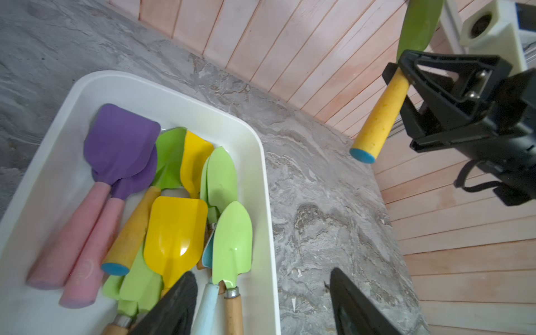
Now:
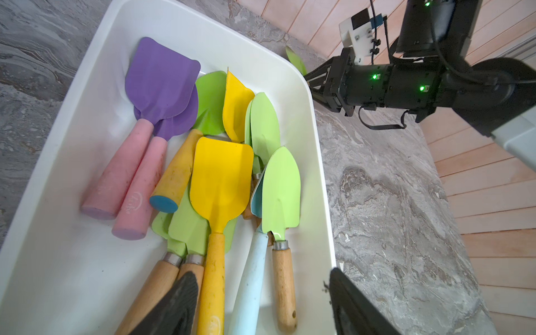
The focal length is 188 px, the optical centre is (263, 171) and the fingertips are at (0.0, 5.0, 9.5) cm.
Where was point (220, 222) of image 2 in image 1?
[173, 276]
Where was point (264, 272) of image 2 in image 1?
[212, 323]
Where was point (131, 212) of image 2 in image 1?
[80, 282]
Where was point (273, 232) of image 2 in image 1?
[225, 280]
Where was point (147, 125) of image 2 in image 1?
[104, 187]
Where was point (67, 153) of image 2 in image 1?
[20, 228]
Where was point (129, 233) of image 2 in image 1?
[77, 303]
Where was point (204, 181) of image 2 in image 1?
[158, 239]
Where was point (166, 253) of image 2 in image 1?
[116, 315]
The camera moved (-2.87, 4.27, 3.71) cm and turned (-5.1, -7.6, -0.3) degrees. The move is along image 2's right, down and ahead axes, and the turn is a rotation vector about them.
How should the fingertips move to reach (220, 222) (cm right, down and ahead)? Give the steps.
Same point in image 1: (173, 276)
Lens distortion: small, but non-square pixels can throw off triangulation
Depth ≈ 20.7 cm
Right of the camera ≈ -4.8 cm
Down from the camera ≈ 5.2 cm
From the fingertips = (right, down, depth) - fingertips = (-4.8, 5.2, 20.7) - (0.0, 5.0, 9.5) = (-4.8, 0.2, 11.2) cm
Is that point where the fingertips would close? no
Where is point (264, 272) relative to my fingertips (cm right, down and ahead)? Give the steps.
Same point in image 1: (212, 323)
Lens distortion: small
Without the rotation = (212, 323) rotated by (5.1, 7.6, 0.3) degrees = (240, 294)
Parallax in x = 240 - 264 = -24 px
Pixels from centre = 240 - 263 = -23 px
Depth = (focal length · move right - pixels from centre · move ahead) / parallax = (188 · (-2.87) - (-23) · 3.71) / (-24) = (-539.56 - (-85.33)) / (-24) = -454.23 / (-24) = 18.9 cm
Right of the camera ≈ 0.1 cm
Down from the camera ≈ 9.5 cm
From the fingertips = (right, down, depth) - fingertips = (0.1, 9.5, 18.9) - (0.0, 5.0, 9.5) = (0.1, 4.5, 9.4) cm
Is that point where the fingertips would close? no
